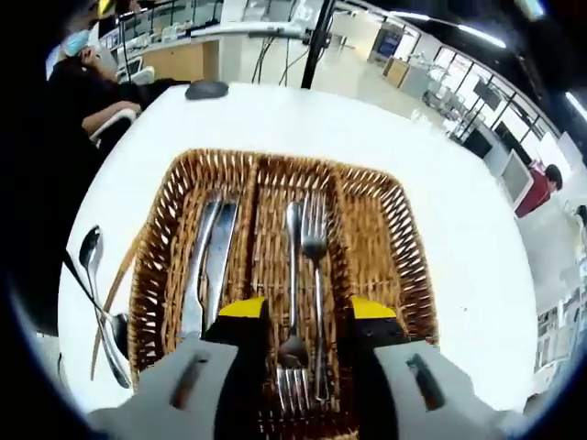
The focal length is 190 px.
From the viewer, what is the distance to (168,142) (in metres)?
0.237

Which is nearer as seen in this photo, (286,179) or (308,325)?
(308,325)

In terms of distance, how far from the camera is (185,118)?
0.274 m

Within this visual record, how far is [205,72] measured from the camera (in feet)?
4.305

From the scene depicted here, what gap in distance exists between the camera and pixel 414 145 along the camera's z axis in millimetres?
389

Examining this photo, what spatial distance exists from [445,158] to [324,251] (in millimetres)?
473

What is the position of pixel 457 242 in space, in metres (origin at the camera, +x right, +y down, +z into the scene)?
(0.265, 0.051, 0.256)

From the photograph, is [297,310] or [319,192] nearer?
[297,310]

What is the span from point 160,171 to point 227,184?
112 mm

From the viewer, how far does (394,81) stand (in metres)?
3.656

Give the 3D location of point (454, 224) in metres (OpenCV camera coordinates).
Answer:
(0.277, 0.021, 0.278)

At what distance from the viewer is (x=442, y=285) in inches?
8.10

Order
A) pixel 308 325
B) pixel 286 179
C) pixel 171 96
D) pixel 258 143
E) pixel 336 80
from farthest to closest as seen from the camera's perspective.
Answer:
pixel 336 80
pixel 171 96
pixel 258 143
pixel 286 179
pixel 308 325

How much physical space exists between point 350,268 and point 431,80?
5.540 m

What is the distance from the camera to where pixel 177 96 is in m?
0.318

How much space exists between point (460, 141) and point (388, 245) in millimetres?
4600

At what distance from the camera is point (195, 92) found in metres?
0.300
